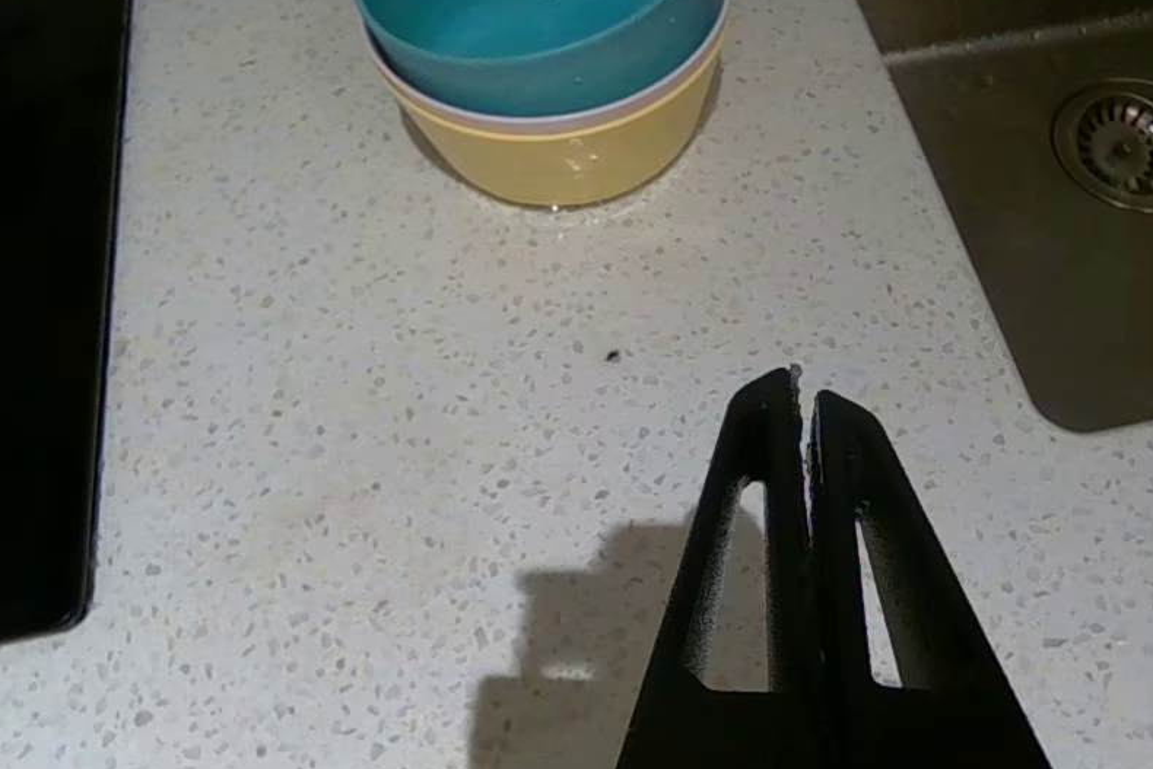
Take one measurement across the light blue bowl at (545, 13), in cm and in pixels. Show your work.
Physical span ≈ 11.0 cm
Edge pixels: (361, 13), (717, 13)
Span in the image = 717 − 361 = 356 px
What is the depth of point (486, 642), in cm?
26.5
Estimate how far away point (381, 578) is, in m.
0.274
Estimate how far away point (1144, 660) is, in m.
0.255
